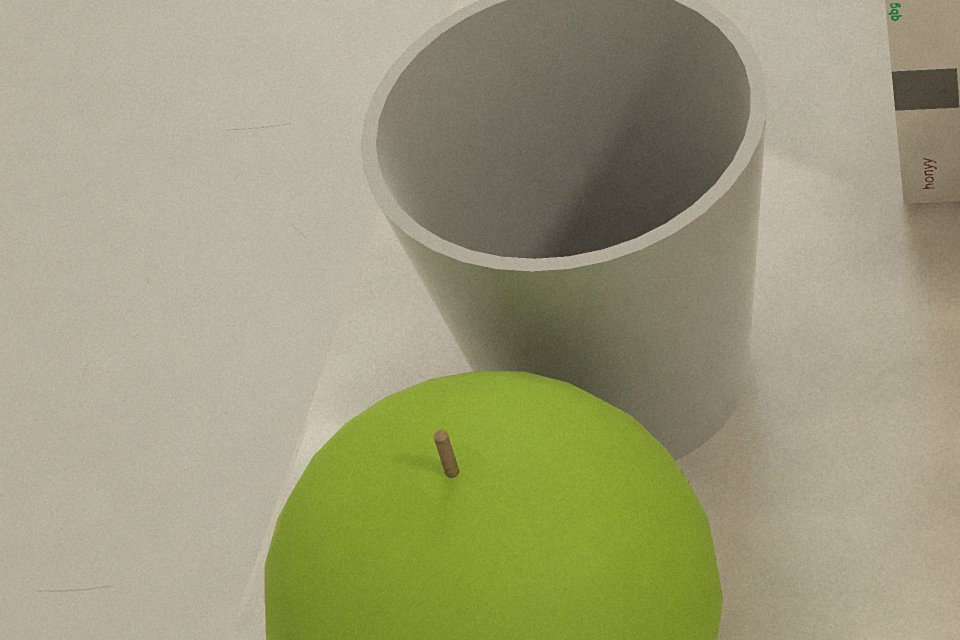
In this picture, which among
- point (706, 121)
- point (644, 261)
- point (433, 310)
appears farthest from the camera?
point (433, 310)

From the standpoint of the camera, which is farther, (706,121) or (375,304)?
(375,304)

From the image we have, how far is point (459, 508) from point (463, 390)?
0.03 metres

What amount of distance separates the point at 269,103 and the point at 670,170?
1.30 m

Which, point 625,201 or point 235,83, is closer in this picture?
point 625,201

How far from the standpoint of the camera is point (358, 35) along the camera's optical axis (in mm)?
1846

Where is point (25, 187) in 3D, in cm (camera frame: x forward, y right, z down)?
(180.8, -31.4, -9.1)

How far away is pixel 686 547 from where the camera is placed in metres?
0.45

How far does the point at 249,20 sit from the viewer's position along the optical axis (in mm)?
1877

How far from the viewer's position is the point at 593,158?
545 mm

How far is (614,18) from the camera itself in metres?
0.52

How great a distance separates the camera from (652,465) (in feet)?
1.50

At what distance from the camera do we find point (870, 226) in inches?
22.26

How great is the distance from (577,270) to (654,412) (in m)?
0.06

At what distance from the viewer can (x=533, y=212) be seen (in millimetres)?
550

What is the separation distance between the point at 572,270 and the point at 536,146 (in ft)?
0.25

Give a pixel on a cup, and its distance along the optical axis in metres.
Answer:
[581,175], 0.547 metres

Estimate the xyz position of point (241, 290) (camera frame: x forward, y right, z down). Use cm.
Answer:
(170.7, -15.5, -1.9)
